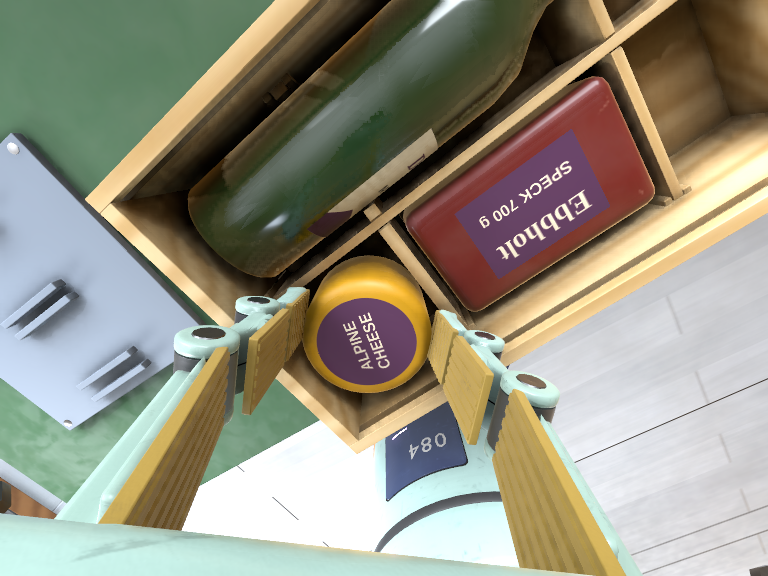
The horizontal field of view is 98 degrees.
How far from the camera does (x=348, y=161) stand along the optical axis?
0.180 metres

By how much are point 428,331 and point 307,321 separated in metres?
0.077

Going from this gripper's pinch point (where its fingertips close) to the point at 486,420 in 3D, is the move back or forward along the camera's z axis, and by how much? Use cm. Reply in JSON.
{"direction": "back", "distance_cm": 5.4}

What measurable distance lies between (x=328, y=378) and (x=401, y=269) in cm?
9.1

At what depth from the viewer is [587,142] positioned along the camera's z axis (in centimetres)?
19.6

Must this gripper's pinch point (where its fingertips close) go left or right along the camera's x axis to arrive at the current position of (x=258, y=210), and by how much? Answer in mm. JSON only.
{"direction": "left", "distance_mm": 61}

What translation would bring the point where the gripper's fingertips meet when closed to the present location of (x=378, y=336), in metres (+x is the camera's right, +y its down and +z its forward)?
(0.005, 0.003, 0.015)

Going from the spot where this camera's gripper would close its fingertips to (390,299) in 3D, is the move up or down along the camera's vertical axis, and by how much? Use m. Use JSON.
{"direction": "up", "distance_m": 0.021}

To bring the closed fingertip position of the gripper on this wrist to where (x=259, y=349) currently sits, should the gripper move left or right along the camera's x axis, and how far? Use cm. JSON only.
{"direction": "left", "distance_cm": 3.8}

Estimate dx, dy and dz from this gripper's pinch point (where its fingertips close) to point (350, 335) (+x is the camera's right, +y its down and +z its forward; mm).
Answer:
(-13, 2, 15)

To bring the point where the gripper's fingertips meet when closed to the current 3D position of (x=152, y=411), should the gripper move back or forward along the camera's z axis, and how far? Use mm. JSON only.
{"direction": "back", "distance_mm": 109}

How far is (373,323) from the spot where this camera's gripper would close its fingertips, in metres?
0.013

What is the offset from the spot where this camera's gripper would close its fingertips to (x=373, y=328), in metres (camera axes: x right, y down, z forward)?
(0.002, -0.002, 0.013)

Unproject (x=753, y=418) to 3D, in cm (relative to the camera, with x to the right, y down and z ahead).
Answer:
(151.5, 53.5, 137.6)

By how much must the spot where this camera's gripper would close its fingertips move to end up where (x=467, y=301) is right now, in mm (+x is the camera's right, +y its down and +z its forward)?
(67, -18, 36)

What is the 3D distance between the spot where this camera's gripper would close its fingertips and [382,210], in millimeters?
85

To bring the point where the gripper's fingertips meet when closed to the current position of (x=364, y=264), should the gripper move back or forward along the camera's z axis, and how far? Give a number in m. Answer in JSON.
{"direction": "forward", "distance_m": 0.033}

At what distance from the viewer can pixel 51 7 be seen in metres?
0.223

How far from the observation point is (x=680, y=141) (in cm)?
24.9

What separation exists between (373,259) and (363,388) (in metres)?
0.090
